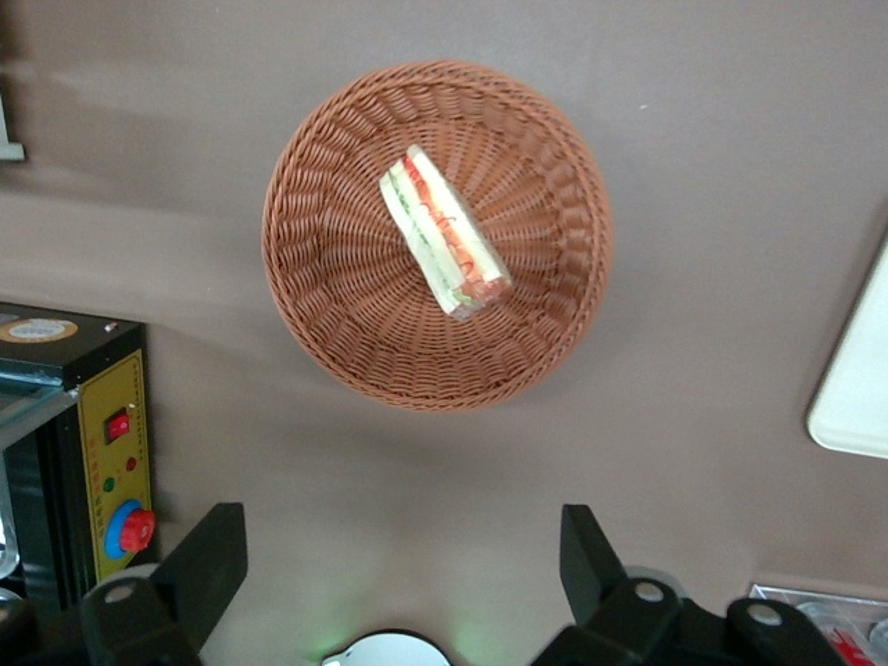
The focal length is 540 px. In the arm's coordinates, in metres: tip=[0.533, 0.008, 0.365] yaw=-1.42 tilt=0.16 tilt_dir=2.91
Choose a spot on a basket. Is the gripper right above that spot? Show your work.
Basket: at (350, 290)
Spot straight below the gripper: (448, 312)
Offset right in the picture ~ -0.099 m
Offset up in the picture ~ -0.012 m (measured parallel to the ground, though from here the point appears above the landing spot)
Picture right, in the arm's axes = (cos(yaw), sin(yaw)) = (cos(-1.42), sin(-1.42)) = (0.150, -0.989)
Picture up, in the arm's axes = (-sin(yaw), cos(yaw)) = (0.989, 0.150)
Move = offset right * picture right + offset up * picture up = -0.099 * (0.150, -0.989) + (-0.012) * (0.989, 0.150) = (-0.027, 0.096) m
Target = tip + move = (0.533, 0.008) + (-0.027, 0.096) = (0.506, 0.104) m
Distance to move = sqrt((-0.027)**2 + 0.096**2) = 0.100 m
Lined up (within 0.02 m)? 0.100 >= 0.02, so no
